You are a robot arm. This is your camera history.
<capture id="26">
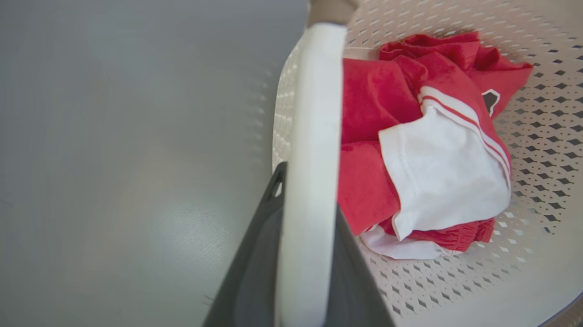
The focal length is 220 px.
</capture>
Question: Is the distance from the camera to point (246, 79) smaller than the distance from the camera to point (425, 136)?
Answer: no

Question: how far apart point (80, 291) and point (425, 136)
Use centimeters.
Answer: 30.3 cm

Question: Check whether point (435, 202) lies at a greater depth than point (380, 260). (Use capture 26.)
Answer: no

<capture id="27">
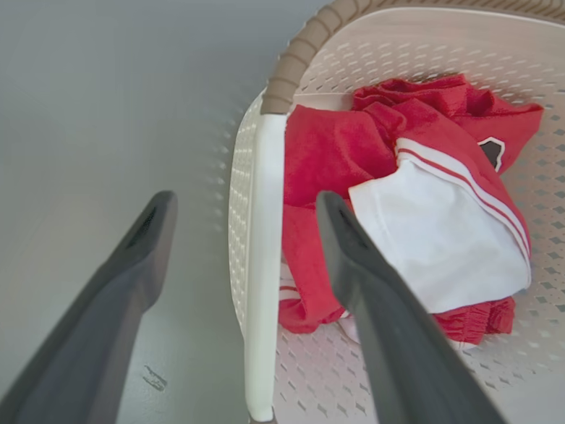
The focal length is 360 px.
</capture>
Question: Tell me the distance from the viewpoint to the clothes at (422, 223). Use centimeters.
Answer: 21.7 cm

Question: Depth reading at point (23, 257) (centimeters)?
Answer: 21.7 cm

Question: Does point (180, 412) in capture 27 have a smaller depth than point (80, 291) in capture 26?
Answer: no

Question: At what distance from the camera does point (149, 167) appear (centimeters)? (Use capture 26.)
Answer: 18.3 cm

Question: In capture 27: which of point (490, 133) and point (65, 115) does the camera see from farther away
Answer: point (490, 133)

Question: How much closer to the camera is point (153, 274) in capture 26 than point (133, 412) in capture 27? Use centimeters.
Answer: 5.9 cm

